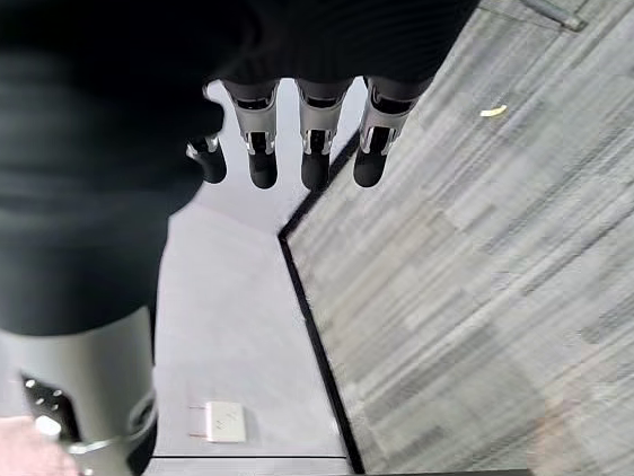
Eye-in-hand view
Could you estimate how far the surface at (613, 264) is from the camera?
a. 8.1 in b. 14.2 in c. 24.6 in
c. 24.6 in
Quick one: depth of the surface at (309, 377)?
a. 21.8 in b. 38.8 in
b. 38.8 in
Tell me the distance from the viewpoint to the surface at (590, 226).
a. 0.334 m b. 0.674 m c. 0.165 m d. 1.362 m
b. 0.674 m
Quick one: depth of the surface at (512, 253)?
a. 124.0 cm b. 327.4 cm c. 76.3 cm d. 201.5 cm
c. 76.3 cm
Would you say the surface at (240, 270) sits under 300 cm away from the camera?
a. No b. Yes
b. Yes
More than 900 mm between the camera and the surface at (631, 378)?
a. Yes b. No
b. No
